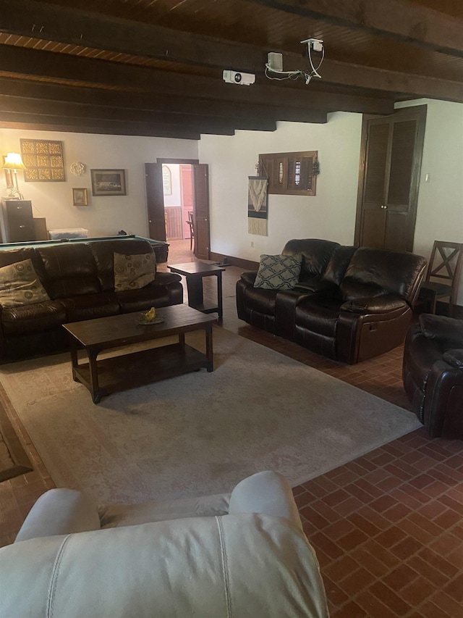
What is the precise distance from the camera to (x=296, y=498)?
7.94 ft

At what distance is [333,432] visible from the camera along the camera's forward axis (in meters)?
3.07

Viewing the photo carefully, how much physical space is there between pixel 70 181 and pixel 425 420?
7.81m

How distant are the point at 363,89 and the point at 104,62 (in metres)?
2.59

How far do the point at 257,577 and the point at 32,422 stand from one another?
291cm

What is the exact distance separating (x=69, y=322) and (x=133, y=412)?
1.53 metres

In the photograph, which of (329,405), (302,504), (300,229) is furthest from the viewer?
(300,229)

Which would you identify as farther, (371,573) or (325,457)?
(325,457)

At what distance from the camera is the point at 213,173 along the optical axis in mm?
9516

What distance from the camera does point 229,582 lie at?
0.75m

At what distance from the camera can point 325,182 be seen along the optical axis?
6973 millimetres

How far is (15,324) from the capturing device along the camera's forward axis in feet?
13.5

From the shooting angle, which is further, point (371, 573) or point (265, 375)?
point (265, 375)

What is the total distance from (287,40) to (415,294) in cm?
253

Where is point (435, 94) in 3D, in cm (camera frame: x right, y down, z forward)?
(198, -208, 441)

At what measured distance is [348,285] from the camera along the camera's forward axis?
185 inches

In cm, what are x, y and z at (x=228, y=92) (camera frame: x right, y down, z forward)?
(-3, -216, 454)

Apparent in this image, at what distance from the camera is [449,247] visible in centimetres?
541

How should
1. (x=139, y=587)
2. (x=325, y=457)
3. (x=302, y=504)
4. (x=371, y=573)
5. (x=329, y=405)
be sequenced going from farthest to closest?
(x=329, y=405) → (x=325, y=457) → (x=302, y=504) → (x=371, y=573) → (x=139, y=587)

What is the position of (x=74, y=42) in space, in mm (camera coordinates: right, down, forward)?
(-951, -1610, 2746)

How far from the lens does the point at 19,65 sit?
11.8 feet

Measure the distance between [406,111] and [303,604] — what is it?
19.9 ft

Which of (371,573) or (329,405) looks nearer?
(371,573)
